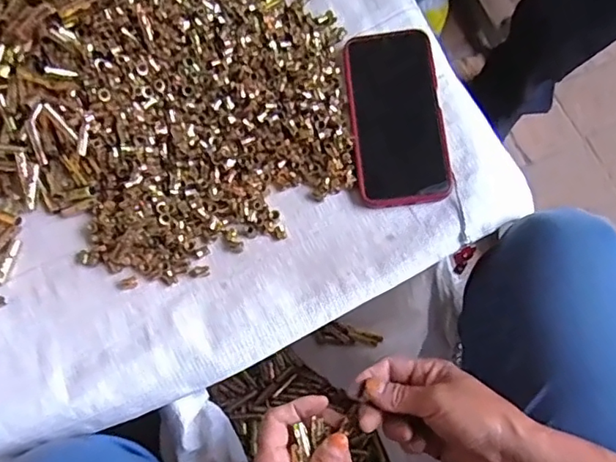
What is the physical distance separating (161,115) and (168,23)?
0.250ft

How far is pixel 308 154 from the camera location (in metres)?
0.491

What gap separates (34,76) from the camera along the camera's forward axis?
500 mm

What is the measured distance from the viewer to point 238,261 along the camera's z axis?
475mm

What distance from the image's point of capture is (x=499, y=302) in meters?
0.455

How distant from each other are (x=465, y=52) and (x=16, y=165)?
2.588 ft

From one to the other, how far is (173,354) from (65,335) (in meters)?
0.091

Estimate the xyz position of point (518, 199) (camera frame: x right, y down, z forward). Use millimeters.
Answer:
(208, -31, 541)

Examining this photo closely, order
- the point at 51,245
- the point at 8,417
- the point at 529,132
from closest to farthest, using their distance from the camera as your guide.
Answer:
the point at 8,417
the point at 51,245
the point at 529,132

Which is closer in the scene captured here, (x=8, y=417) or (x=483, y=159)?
(x=8, y=417)

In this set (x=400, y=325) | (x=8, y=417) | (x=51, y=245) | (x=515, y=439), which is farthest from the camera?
(x=400, y=325)

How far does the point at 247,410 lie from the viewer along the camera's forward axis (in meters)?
0.684

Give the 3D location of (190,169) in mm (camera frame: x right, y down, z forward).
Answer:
(-99, -52, 489)

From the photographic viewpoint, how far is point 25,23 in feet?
1.629

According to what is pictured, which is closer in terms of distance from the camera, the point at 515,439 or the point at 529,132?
the point at 515,439

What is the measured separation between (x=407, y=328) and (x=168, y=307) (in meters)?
0.375

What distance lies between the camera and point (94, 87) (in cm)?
48.4

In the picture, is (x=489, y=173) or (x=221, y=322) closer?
(x=221, y=322)

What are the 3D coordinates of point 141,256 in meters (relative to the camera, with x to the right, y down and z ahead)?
(-0.138, 0.022, 0.476)

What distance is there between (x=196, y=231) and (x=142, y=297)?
0.231 ft

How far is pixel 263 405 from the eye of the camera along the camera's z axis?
0.682 m

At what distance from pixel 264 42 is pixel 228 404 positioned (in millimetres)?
428

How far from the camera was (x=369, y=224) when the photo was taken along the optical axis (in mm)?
479
